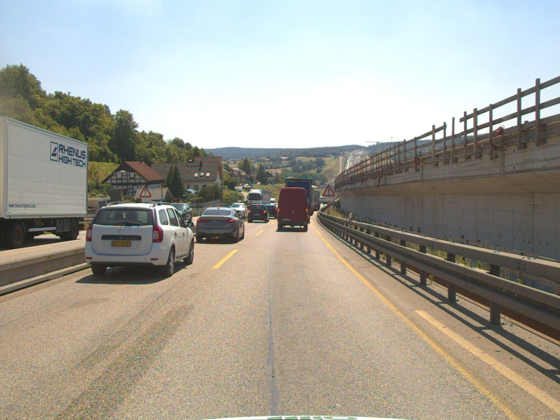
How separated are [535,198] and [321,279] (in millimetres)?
9341

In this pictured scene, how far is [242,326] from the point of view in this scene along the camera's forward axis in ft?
23.7

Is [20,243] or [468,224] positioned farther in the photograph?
[468,224]

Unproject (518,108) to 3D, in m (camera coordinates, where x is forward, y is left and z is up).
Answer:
(15.94, -6.76, 2.74)

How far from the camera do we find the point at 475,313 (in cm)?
840

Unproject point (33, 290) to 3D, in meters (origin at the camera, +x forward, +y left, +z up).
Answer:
(9.92, 4.32, -1.35)

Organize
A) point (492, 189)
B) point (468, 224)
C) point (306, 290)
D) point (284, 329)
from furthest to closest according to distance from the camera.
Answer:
point (468, 224)
point (492, 189)
point (306, 290)
point (284, 329)

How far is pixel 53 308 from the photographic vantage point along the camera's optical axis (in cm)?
848

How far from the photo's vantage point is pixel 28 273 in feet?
34.3

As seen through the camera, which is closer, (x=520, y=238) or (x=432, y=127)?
(x=520, y=238)

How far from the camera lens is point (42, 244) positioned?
2116 centimetres

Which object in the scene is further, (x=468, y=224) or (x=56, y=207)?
(x=468, y=224)

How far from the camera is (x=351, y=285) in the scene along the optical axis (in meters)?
11.2

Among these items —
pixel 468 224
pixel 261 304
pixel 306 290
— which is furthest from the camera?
pixel 468 224

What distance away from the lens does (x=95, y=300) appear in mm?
9094

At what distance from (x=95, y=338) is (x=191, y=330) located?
1135 mm

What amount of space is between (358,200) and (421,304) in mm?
55970

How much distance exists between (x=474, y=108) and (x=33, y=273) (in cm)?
1512

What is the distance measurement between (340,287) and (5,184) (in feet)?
42.9

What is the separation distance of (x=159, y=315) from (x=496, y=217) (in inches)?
647

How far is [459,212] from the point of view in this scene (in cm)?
2533

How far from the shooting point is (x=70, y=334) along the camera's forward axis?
22.0ft

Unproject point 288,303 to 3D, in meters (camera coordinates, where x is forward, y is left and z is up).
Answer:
(8.87, -0.13, -1.40)
